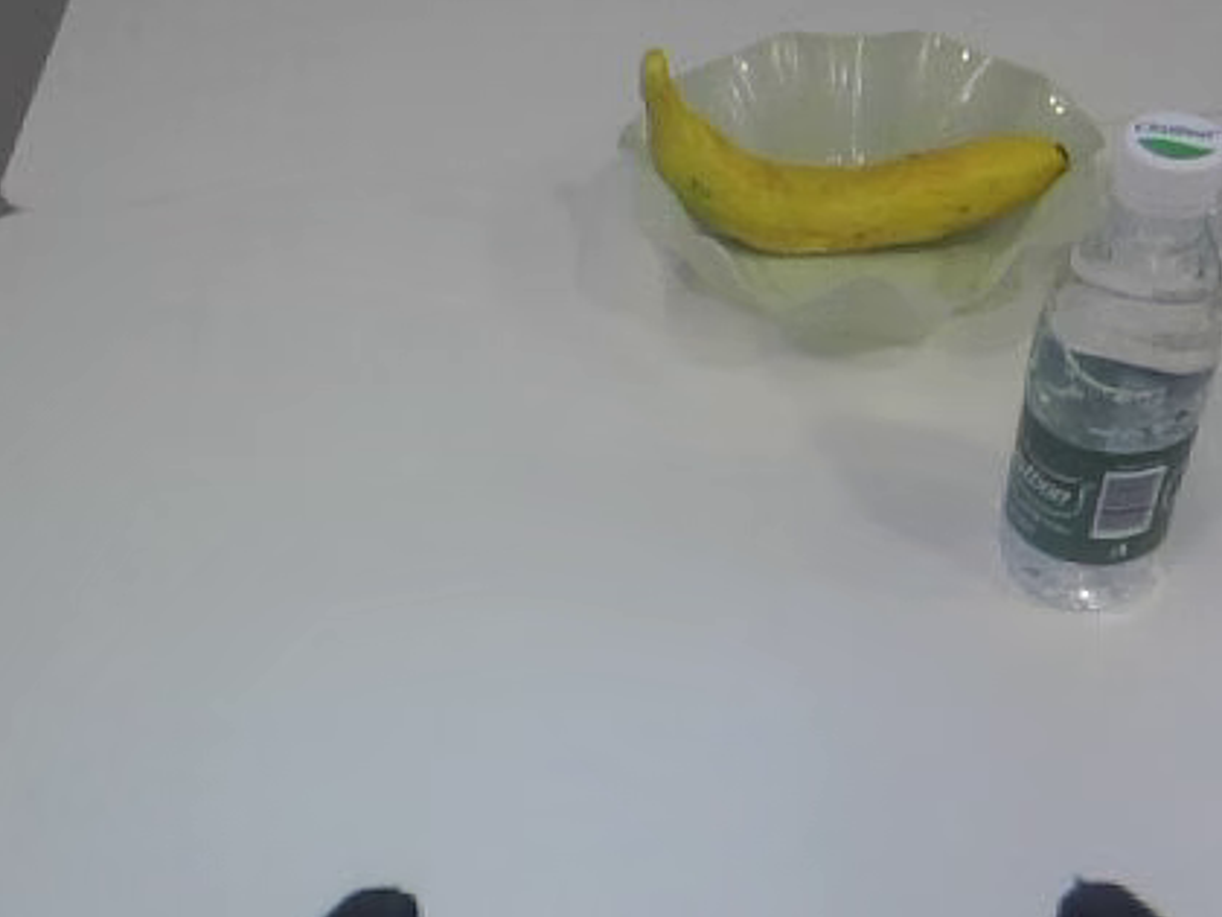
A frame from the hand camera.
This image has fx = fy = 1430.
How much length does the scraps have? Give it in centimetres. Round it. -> not in this picture
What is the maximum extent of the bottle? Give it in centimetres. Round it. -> 18cm
